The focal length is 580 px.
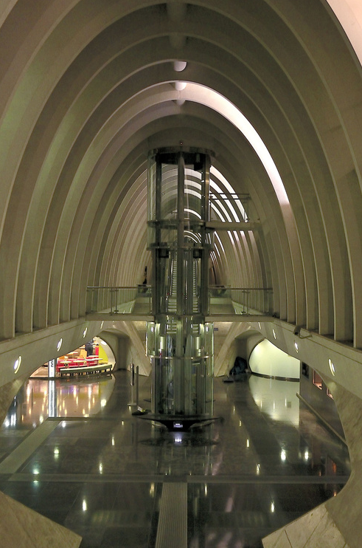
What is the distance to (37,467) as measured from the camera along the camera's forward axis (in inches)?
618

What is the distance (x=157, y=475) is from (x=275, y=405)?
10357 mm

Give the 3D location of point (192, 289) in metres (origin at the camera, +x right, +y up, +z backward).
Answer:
(0.41, -0.58, -21.32)

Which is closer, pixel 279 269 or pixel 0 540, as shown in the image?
pixel 0 540

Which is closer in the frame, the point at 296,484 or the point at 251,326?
the point at 296,484

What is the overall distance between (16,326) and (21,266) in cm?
145

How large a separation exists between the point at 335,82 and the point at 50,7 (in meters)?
4.68

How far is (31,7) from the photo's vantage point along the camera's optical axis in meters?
9.39

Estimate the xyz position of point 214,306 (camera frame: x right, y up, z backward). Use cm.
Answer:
(135, -127, -2309)

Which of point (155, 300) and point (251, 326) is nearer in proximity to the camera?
point (155, 300)

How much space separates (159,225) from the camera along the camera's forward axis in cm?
2104

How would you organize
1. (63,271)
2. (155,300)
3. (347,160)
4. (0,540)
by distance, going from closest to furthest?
1. (0,540)
2. (347,160)
3. (63,271)
4. (155,300)

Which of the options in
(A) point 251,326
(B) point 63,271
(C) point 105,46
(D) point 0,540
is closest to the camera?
(D) point 0,540

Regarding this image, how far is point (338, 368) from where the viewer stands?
492 inches

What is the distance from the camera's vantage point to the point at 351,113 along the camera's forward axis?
9.46 meters

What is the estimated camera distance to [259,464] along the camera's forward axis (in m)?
16.2

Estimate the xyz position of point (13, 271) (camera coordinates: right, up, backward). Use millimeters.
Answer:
(-3555, 52, -12465)

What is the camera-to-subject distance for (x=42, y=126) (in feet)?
41.4

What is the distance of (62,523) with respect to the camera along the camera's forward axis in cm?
1212

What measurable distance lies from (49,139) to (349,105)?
20.7 feet

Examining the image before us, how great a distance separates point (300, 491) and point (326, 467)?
214 cm

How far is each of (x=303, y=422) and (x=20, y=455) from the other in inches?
401

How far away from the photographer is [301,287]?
16921 millimetres
